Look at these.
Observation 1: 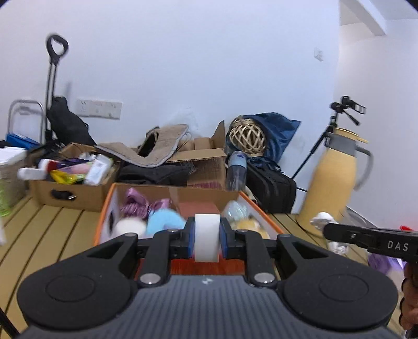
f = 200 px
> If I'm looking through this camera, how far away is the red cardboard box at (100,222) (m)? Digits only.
0.269
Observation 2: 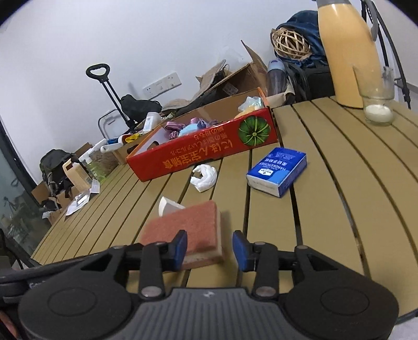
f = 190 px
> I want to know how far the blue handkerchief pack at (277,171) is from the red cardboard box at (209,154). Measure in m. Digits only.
0.176
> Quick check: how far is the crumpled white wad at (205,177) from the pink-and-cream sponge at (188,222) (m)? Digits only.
0.131
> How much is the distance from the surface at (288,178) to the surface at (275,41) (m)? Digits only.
0.866
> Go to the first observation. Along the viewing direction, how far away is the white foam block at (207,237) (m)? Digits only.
0.136
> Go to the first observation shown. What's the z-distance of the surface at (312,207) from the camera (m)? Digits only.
0.495
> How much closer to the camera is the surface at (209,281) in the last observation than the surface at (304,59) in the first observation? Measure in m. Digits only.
0.843
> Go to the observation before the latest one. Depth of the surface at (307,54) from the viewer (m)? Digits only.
1.013
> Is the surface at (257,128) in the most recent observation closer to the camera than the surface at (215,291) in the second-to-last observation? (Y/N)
N.
